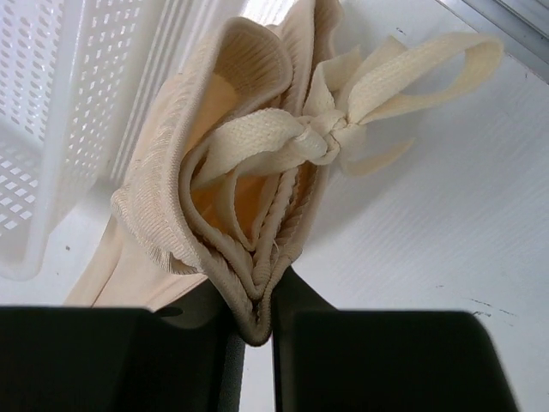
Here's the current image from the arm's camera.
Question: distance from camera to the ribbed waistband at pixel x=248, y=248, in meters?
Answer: The camera is 0.107 m from the ribbed waistband at pixel x=248, y=248.

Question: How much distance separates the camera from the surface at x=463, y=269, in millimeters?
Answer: The camera is 258 mm from the surface at x=463, y=269.

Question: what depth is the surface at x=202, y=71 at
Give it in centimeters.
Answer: It's roughly 10.2 cm from the lens.

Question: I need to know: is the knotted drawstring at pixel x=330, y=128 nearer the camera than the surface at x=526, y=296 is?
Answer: Yep.

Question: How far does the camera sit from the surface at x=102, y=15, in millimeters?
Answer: 181 mm, roughly.

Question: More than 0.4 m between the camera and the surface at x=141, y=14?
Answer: Nope.

